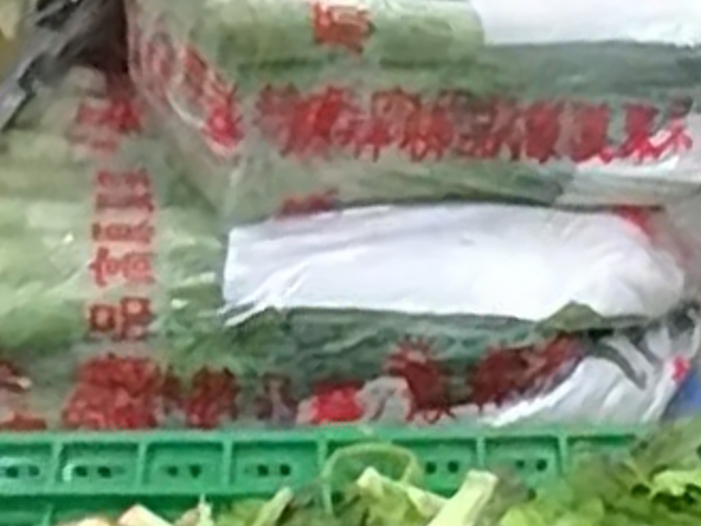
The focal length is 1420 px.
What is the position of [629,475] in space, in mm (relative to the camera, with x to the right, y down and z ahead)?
(120, 92, 605)

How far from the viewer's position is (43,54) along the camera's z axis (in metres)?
1.002

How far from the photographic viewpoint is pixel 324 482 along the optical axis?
2.031 feet

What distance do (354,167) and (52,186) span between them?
0.280 meters

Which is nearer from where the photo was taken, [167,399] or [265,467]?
[265,467]

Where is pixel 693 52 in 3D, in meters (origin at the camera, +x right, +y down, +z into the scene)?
(0.220, -0.135, 0.892)

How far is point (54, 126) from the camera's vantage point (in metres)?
1.039

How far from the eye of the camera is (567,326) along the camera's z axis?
87.9cm

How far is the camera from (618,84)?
2.928 ft

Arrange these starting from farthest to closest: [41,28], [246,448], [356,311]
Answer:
[41,28] > [356,311] > [246,448]

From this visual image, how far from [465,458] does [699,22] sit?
407mm

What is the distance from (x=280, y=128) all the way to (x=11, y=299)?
0.191m

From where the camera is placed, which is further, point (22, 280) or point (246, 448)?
point (22, 280)

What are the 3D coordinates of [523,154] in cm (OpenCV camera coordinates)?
(11.0, -6.9, 89.9)

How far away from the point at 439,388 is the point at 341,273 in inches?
3.65

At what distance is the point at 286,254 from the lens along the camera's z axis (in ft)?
2.879

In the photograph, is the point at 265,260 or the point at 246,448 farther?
the point at 265,260

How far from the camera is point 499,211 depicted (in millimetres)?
916

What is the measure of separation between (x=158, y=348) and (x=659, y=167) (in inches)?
13.71

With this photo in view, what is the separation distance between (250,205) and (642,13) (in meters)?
0.290

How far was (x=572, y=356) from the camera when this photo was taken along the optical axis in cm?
89.6

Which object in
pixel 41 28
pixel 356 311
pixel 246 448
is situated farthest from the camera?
pixel 41 28

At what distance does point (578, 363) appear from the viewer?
90.4 cm
